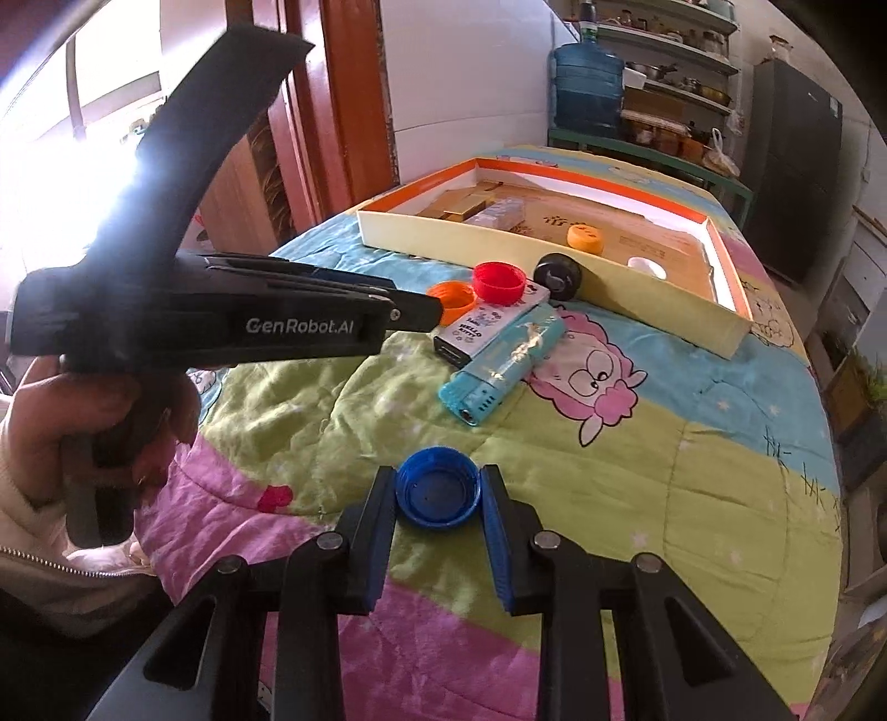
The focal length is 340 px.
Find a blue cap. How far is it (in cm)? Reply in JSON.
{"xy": [437, 494], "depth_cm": 12.2}
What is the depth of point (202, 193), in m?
0.060
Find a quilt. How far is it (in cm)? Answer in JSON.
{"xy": [638, 472], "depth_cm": 12.3}
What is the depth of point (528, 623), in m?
0.091
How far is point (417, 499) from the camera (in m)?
0.121
